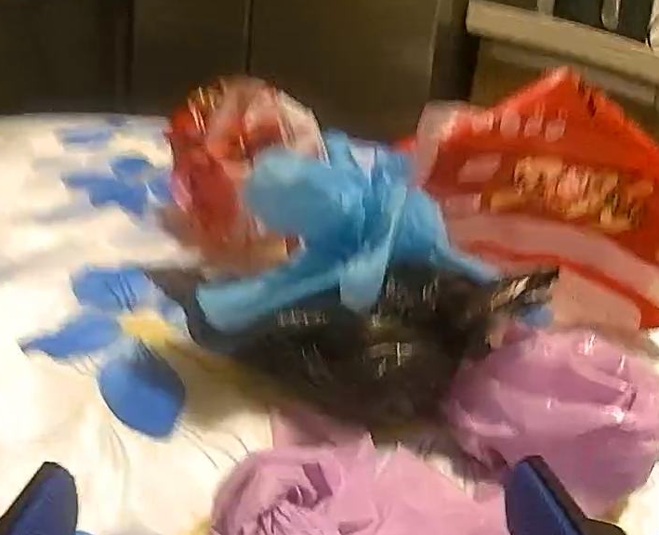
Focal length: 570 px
the black bag at x=367, y=342 depth from viewpoint - 7 inches.
further back: the red wrapper at x=562, y=193 or the blue bag at x=339, y=230 - The red wrapper.
the point at x=485, y=47 → the point at x=356, y=436 length - 35 inches.
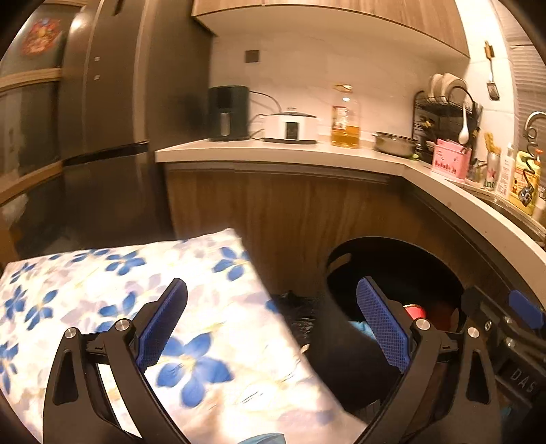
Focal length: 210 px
the point at x=388, y=109 depth from viewpoint - 40 inches.
further back: the point at x=256, y=73 or the bin at x=392, y=273 - The point at x=256, y=73.
the blue-flower cloth at x=102, y=290 → the point at x=252, y=229 length - 25 inches.
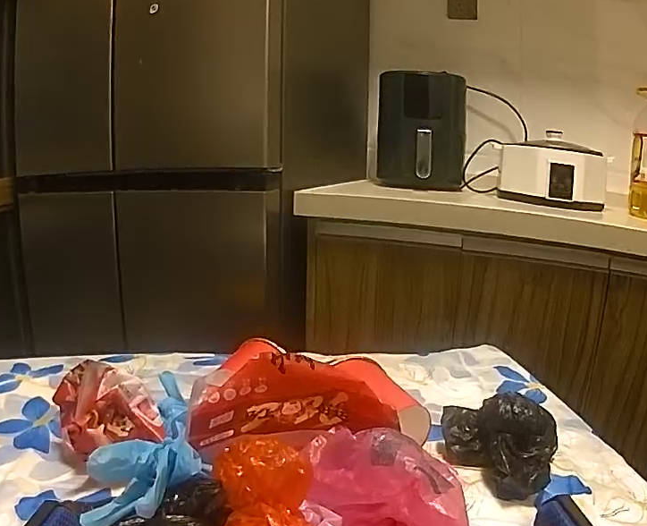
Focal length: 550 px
the point at x=266, y=195 depth from viewpoint - 40 inches.
further back: the point at x=565, y=30 or the point at x=634, y=449 - The point at x=565, y=30.
the point at x=555, y=72 → the point at x=14, y=175 length - 58 inches.
